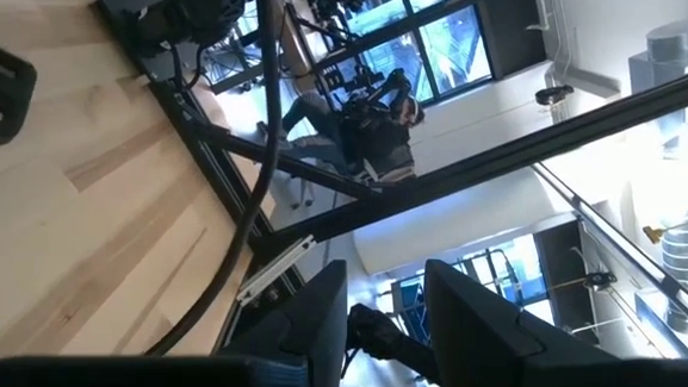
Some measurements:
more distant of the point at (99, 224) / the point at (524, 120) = the point at (524, 120)
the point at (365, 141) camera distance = 2.07m
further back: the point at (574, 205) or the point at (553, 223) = the point at (553, 223)
